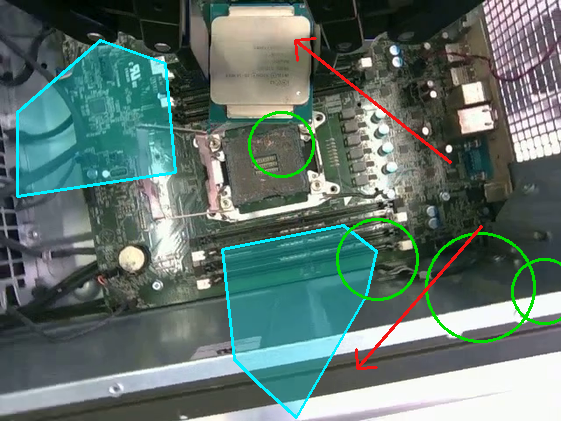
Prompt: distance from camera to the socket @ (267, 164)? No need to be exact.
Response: Around 27 cm.

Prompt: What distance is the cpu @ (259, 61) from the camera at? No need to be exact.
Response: Somewhere near 14 cm.

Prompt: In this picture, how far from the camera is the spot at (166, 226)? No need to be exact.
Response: Somewhere near 27 cm.

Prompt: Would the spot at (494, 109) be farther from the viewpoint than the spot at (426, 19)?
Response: yes

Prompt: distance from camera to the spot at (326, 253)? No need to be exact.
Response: 26 cm.

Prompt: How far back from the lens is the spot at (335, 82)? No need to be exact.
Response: Around 27 cm.

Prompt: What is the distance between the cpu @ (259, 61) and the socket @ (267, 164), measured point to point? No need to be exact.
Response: I get 13 cm.

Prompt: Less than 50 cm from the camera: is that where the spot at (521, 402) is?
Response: yes

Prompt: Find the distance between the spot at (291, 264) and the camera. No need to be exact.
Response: Its depth is about 26 cm.

